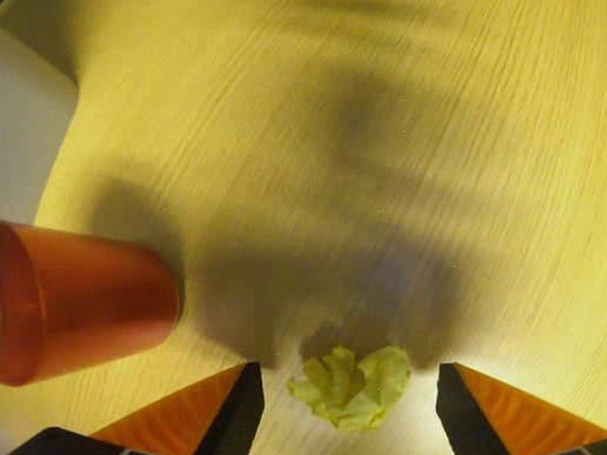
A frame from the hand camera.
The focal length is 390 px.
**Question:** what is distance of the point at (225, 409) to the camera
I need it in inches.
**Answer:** ~4.3 in

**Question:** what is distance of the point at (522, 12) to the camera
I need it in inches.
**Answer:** ~6.4 in

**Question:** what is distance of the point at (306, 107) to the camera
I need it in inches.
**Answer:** ~6.9 in

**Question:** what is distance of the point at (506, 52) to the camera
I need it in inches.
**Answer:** ~6.5 in

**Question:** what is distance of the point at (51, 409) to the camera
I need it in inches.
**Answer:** ~7.2 in

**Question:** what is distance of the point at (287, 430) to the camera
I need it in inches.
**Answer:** ~6.5 in

